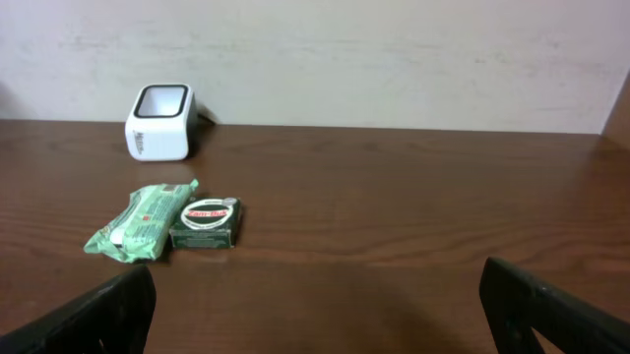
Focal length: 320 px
Question: How wide is the small green box at (x=204, y=229) where the fingers would close on it? I need it in centimeters.
Answer: 6.4 cm

Question: how far away is the small green box at (x=204, y=229) from the camera in this shot
I need it in centimeters.
Answer: 32.2 cm

